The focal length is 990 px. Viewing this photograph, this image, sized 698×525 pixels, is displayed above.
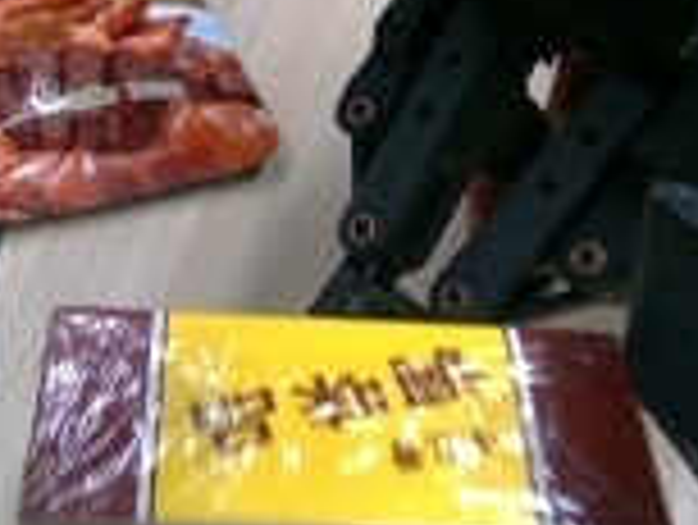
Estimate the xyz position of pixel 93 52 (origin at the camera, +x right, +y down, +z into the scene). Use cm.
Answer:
(-7.7, -6.3, 28.7)

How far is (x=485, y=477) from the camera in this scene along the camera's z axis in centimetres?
9.1

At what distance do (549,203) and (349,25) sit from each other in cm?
17.6

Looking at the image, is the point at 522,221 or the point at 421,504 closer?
the point at 421,504

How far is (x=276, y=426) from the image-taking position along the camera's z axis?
8.4 centimetres

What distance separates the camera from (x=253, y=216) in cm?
26.7

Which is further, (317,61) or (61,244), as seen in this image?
(317,61)

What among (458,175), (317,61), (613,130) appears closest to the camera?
(613,130)

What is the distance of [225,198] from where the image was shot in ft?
0.885

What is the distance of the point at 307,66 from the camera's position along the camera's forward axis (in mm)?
307

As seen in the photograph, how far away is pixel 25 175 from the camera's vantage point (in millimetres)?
259

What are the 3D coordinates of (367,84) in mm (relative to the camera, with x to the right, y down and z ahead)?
(3, -33, 182)

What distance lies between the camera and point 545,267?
6.61 inches

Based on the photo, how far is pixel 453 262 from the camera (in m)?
0.169

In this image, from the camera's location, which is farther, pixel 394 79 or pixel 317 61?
pixel 317 61

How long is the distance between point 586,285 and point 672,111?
0.098 ft

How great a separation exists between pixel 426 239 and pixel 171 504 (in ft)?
0.344

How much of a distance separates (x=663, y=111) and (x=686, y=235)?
6.8cm

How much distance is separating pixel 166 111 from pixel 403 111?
4.66 inches

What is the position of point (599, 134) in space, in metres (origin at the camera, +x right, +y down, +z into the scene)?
(0.039, -0.021, 0.161)

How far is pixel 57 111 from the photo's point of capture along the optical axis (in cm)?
27.1

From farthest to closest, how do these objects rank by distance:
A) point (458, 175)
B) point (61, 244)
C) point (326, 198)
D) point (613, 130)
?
point (326, 198)
point (61, 244)
point (458, 175)
point (613, 130)
